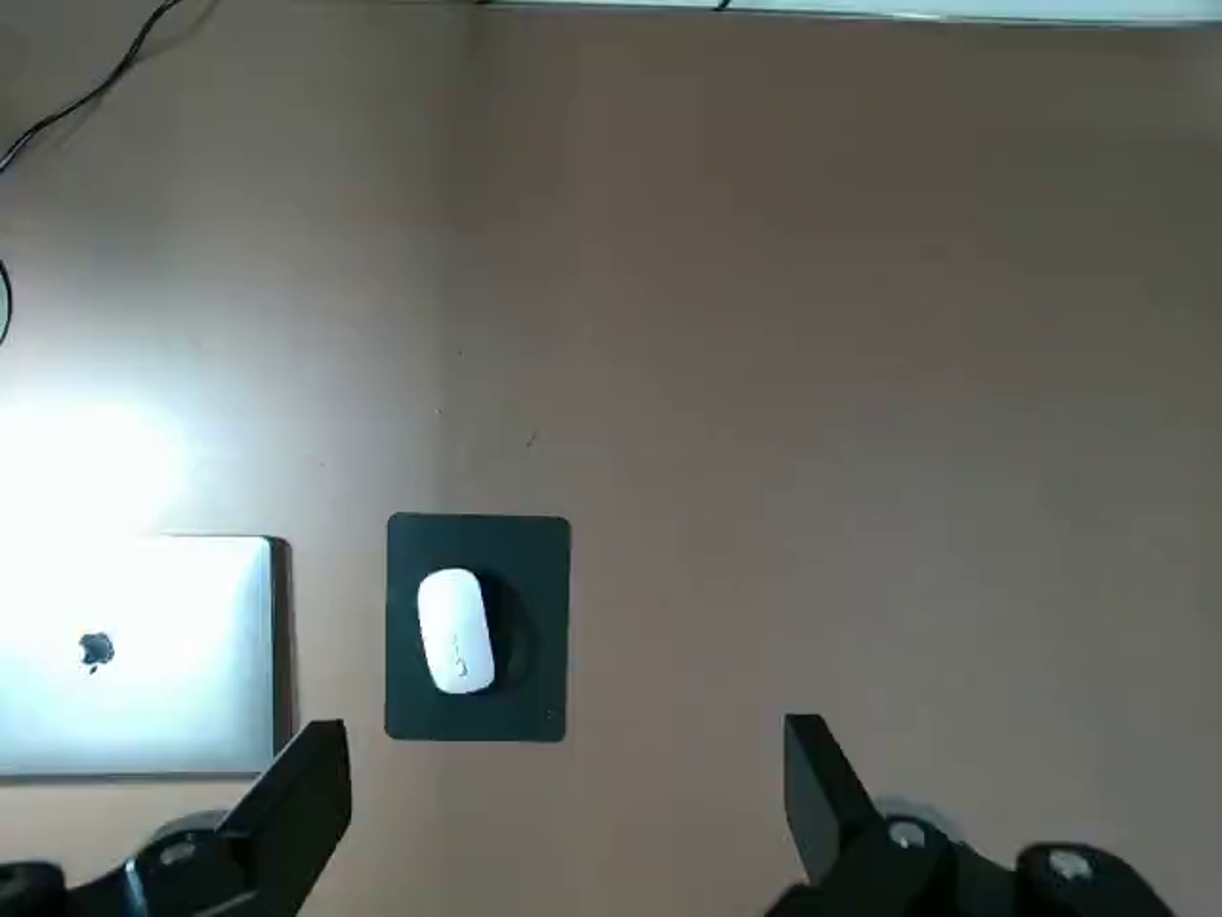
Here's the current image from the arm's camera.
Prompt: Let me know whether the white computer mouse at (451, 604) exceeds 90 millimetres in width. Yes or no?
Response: No.

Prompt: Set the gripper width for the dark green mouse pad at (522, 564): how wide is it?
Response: 164 millimetres.

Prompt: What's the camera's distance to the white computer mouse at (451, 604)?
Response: 639 millimetres.

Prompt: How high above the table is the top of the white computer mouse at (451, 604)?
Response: 31 millimetres.

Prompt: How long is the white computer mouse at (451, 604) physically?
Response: 108 millimetres.

